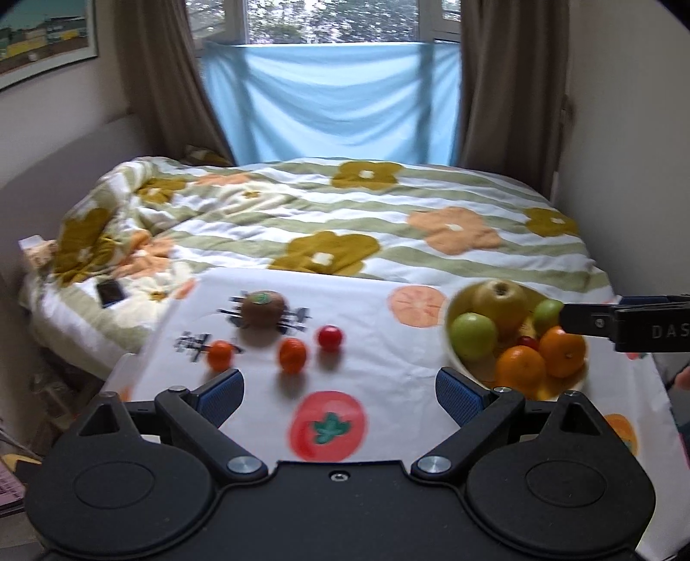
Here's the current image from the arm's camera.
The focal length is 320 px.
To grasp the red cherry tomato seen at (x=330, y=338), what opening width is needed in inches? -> 1.2 inches.
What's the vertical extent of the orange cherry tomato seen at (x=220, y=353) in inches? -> 1.2 inches.
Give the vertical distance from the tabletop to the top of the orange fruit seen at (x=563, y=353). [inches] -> 2.4 inches.
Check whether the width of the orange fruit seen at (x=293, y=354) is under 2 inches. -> Yes.
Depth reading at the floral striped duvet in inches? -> 36.3 inches.
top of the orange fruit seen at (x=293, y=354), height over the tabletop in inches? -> 1.2 inches.
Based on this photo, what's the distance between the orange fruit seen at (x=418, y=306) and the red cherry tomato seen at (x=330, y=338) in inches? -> 5.4 inches.
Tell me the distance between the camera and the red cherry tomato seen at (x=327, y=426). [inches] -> 12.1 inches.
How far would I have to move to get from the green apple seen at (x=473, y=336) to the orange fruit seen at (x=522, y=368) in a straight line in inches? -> 2.5 inches.
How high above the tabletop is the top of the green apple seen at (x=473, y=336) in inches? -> 2.2 inches.
